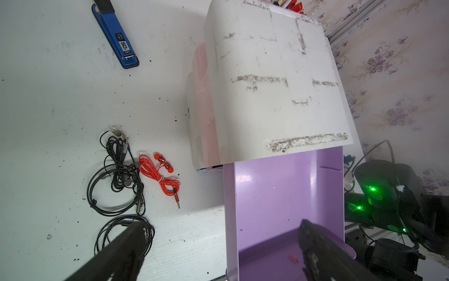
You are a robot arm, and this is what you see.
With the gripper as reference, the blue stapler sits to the left.
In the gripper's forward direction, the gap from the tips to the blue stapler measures 32.1 cm.
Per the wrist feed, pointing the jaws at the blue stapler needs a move up.
